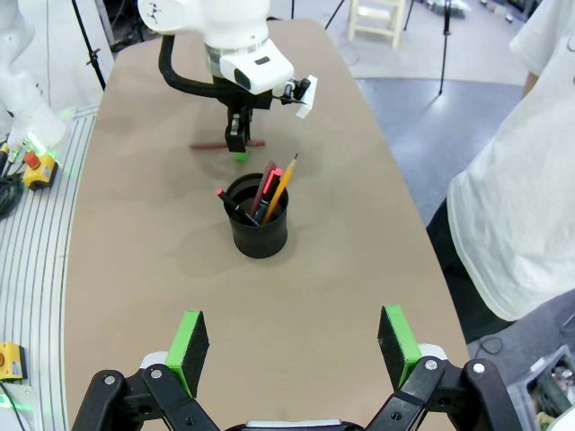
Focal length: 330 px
Compare the depth of point (375, 273) and the holder at pixel (259, 224); which is closer to the camera?
holder at pixel (259, 224)
Distance between point (518, 131) and point (178, 311) please
Report lengths in centimeters.
60.4
Estimate the distance from the camera to point (364, 206). Report lengths in centimeters.
52.5
